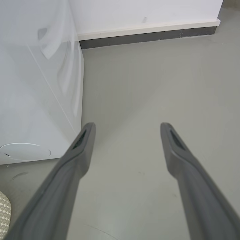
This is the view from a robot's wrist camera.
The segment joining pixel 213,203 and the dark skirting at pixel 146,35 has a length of 34.6 in.
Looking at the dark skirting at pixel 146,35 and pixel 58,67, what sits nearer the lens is pixel 58,67.
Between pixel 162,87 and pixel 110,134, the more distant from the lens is pixel 162,87.
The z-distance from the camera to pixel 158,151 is 19.4 in.
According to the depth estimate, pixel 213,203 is 2.4 in from the camera.
